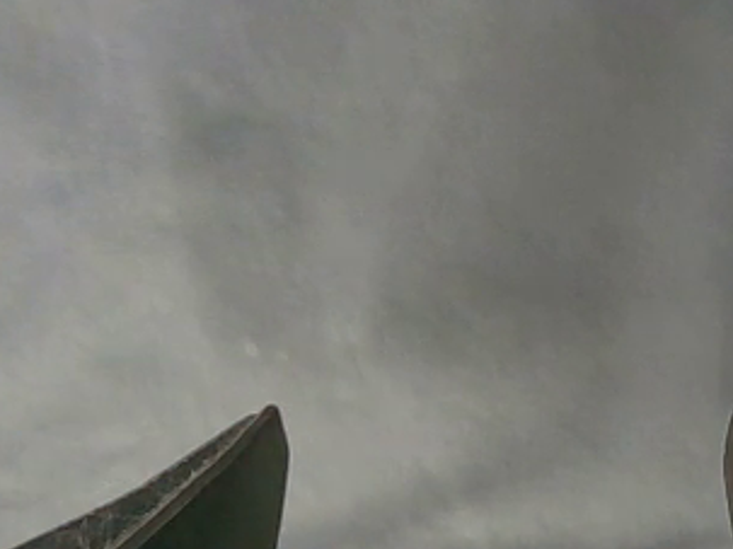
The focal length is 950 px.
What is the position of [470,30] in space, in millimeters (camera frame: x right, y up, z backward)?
(16, 37, -145)

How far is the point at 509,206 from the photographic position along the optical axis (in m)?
0.154

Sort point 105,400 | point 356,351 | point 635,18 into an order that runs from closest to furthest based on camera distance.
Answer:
point 635,18, point 356,351, point 105,400

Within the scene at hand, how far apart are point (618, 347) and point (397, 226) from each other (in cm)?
4.3

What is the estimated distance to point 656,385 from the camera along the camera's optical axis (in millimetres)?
156

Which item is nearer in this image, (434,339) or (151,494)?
(151,494)

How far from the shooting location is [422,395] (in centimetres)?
17.6

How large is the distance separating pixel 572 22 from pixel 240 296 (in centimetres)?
8.1

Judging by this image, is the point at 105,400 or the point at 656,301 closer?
the point at 656,301

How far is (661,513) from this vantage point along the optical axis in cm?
16.6

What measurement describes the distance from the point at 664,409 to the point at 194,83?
0.098 metres

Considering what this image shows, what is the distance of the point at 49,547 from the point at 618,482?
103 mm

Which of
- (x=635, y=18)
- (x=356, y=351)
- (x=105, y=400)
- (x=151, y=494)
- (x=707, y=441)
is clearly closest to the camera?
(x=151, y=494)

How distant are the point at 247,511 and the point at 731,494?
72mm

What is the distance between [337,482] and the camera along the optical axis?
0.192m

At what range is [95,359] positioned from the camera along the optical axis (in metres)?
0.203

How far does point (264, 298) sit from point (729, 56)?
0.093 meters

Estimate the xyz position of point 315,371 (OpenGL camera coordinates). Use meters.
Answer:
(-0.009, -0.018, -0.183)

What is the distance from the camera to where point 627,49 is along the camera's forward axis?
0.448ft

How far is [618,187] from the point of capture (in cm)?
14.5

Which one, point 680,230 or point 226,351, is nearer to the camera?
point 680,230

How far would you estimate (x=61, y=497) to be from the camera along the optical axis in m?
0.225

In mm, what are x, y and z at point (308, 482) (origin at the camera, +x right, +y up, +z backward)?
(-11, -42, -195)
